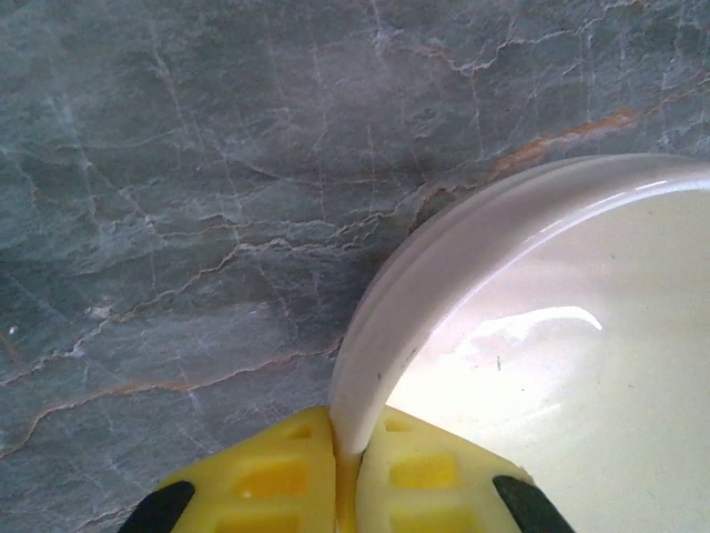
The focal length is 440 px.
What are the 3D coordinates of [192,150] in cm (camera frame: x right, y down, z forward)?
(-3.6, -2.7, 10.1)

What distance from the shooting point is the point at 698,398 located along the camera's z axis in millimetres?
119

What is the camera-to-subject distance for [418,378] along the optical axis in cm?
12.2

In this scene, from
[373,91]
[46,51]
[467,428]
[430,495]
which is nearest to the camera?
[430,495]

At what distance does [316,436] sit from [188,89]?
0.255ft

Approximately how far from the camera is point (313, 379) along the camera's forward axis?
0.135 m

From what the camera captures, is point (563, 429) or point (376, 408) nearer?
point (376, 408)

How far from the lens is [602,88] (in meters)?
0.130

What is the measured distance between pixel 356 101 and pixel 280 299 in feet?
0.184

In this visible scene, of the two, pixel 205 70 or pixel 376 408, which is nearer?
pixel 376 408

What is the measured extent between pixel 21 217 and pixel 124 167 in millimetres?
24

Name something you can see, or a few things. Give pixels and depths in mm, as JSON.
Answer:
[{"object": "cream bowl", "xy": [555, 366], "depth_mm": 134}]

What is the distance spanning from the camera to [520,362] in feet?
0.436

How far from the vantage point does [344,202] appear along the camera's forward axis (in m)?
0.117

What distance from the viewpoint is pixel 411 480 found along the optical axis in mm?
70

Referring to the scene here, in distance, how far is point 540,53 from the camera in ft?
0.392

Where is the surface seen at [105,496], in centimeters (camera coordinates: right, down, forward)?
(-7.2, 6.7, 12.7)

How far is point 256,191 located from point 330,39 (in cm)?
4.0
